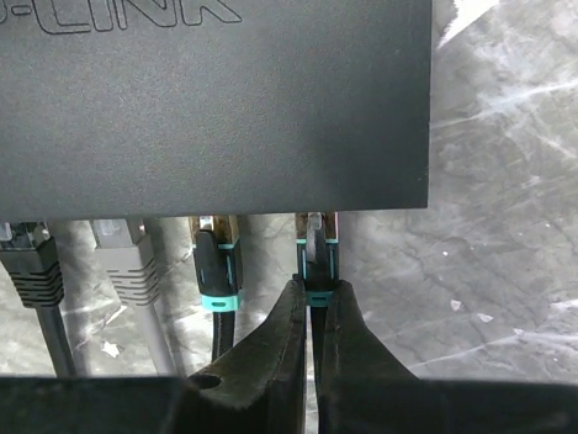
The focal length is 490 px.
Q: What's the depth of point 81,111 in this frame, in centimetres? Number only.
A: 12.2
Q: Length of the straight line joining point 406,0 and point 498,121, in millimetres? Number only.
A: 43
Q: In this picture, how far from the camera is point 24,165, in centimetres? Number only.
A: 12.7
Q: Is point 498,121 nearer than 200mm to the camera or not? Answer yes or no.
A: yes
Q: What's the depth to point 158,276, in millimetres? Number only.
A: 163
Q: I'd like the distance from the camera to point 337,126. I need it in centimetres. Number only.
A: 11.7
